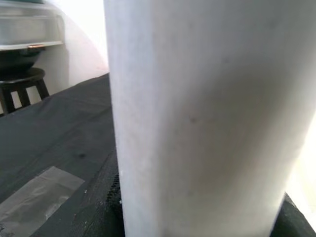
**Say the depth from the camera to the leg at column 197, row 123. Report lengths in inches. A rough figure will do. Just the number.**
2

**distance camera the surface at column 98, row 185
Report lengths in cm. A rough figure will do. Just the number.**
7

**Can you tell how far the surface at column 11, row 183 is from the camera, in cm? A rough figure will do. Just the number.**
22

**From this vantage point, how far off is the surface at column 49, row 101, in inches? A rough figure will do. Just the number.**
16

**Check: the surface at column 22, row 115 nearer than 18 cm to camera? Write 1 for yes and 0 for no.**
0

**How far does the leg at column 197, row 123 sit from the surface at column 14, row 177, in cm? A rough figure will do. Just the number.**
26

